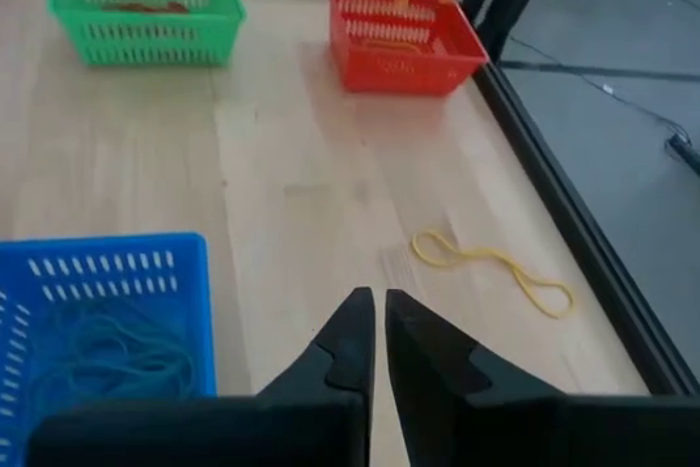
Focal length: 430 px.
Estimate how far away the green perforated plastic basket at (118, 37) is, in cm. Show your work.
Real size ≈ 13.5 cm
Edges: (66, 30), (237, 30)
Size in the image = 237 − 66 = 171 px
Depth = focal length × real size / size in the image = 430 × 13.5 / 171 = 33.9 cm
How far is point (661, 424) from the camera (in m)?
0.04
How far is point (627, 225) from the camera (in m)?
1.74
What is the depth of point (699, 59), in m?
2.77
